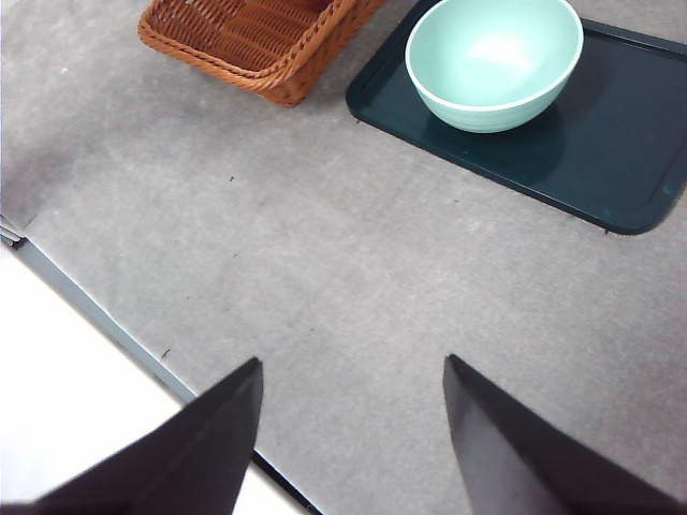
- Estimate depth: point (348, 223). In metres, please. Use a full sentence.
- Point (348, 223) has a depth from the camera of 0.380 m.
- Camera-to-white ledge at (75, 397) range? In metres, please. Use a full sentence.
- Looking through the camera, the white ledge at (75, 397) is about 0.377 m away.
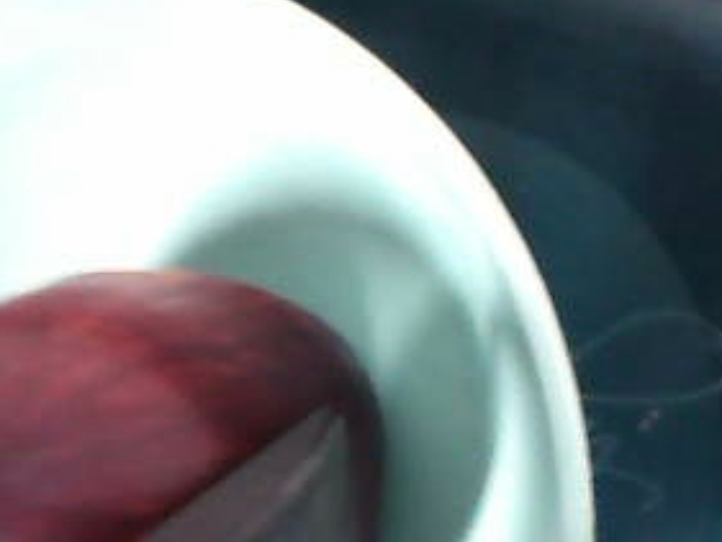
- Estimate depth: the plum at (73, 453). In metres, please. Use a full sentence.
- The plum at (73, 453) has a depth from the camera of 0.120 m.
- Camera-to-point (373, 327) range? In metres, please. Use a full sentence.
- Looking through the camera, point (373, 327) is about 0.158 m away.
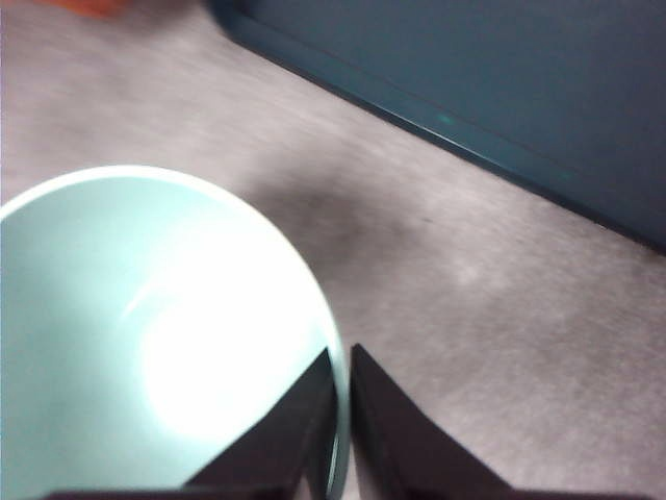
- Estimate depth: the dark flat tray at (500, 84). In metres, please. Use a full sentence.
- The dark flat tray at (500, 84) has a depth from the camera of 0.184 m.
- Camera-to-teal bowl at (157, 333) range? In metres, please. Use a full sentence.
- Looking through the camera, the teal bowl at (157, 333) is about 0.162 m away.
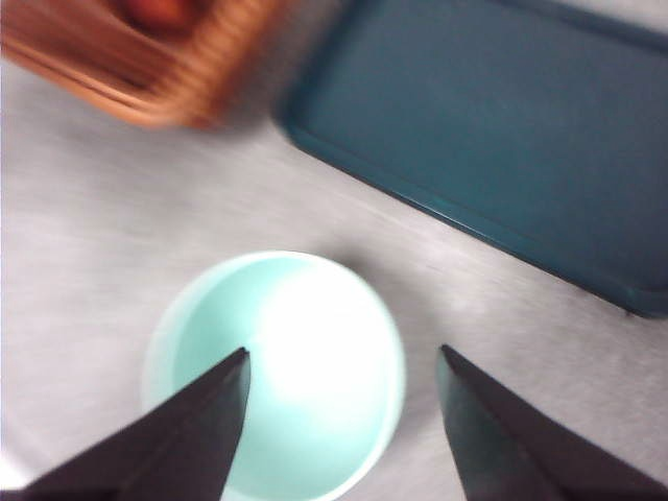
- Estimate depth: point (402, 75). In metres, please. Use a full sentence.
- Point (402, 75) has a depth from the camera of 0.308 m.
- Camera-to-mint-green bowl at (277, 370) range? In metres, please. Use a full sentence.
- Looking through the camera, the mint-green bowl at (277, 370) is about 0.276 m away.
